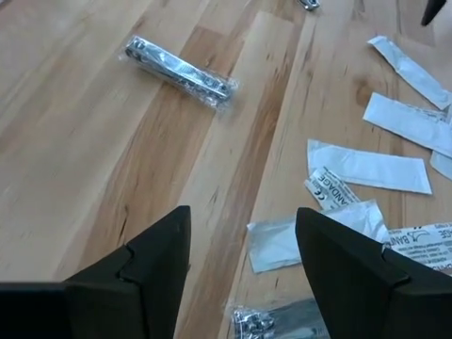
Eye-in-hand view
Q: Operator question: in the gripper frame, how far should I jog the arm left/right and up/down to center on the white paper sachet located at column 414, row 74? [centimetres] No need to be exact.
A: 17 cm to the right; 4 cm up
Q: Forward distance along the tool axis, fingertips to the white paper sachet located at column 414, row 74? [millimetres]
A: 189 mm
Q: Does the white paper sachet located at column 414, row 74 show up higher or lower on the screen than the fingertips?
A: higher
